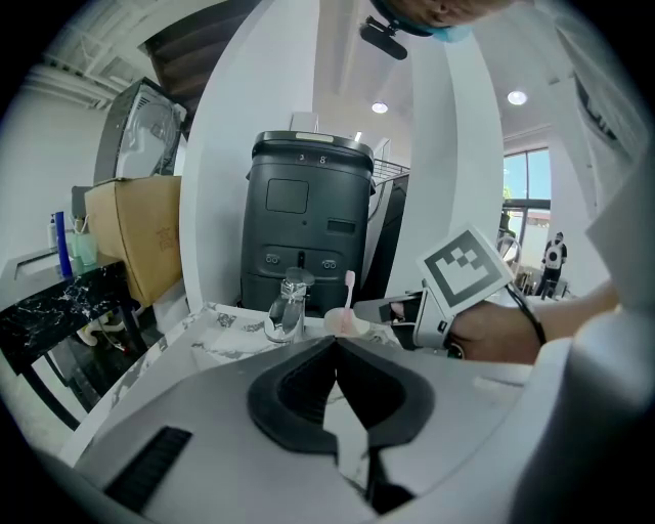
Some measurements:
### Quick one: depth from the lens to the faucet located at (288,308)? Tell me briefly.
Roughly 19.5 cm.

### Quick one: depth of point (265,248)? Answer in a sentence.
The camera is 59.0 cm from point (265,248).

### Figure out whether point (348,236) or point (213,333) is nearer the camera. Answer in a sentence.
Point (213,333) is closest.

